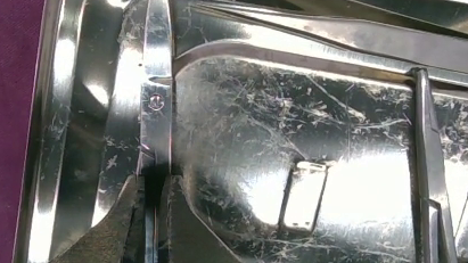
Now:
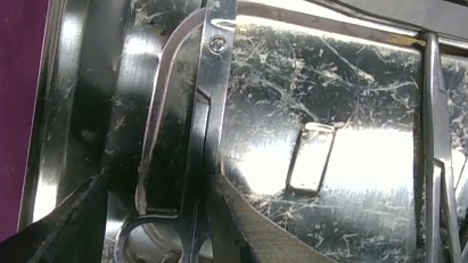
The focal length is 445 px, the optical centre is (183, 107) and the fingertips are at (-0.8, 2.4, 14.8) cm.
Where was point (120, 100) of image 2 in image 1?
[111, 140]
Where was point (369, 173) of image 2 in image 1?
[366, 210]
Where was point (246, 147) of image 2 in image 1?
[237, 186]
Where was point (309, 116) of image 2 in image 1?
[299, 155]
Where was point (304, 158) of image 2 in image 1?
[296, 197]
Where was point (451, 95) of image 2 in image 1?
[447, 131]
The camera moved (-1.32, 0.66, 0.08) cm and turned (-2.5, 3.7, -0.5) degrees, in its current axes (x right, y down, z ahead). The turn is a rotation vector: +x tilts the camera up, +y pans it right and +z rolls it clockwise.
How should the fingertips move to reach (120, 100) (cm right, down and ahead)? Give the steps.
Same point in image 1: (111, 140)
Lens distortion: small
With the camera's turn undone = (111, 140) rotated by (2.5, -3.7, 0.5) degrees = (81, 120)
Shift in x = 81 - 120 = -39 px
Pixels from centre = 81 - 183 = -102 px
Depth = (focal length * move right - pixels from centre * move ahead) / shift = (445 * (-1.32) - (-102) * 0.08) / (-39) = (-587.4 - (-8.16)) / (-39) = -579.24 / (-39) = 14.9 cm
Right of the camera = (x - centre x) * depth / focal length = (120 - 183) * 14.9 / 445 = -2.1 cm
Down from the camera = (y - centre y) * depth / focal length = (100 - 107) * 14.9 / 445 = -0.2 cm
Offset = (right, down, depth) - fingertips = (-2.1, -0.2, 14.9) - (-0.8, 2.4, 14.8) = (-1.3, -2.6, 0.1) cm
Would the fingertips close on that exact spot? no
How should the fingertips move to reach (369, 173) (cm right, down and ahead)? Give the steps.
Same point in image 1: (366, 210)
Lens distortion: small
With the camera's turn undone = (366, 210) rotated by (2.5, -3.7, 0.5) degrees = (331, 189)
Shift in x = 331 - 369 = -38 px
Pixels from centre = 331 - 183 = 148 px
Depth = (focal length * move right - pixels from centre * move ahead) / shift = (445 * (-1.32) - 148 * 0.08) / (-38) = (-587.4 - 11.84) / (-38) = -599.24 / (-38) = 15.8 cm
Right of the camera = (x - centre x) * depth / focal length = (369 - 183) * 15.8 / 445 = 6.6 cm
Down from the camera = (y - centre y) * depth / focal length = (173 - 107) * 15.8 / 445 = 2.3 cm
Offset = (right, down, depth) - fingertips = (6.6, 2.3, 15.8) - (-0.8, 2.4, 14.8) = (7.4, -0.1, 1.0) cm
Would the fingertips close on that exact spot? no
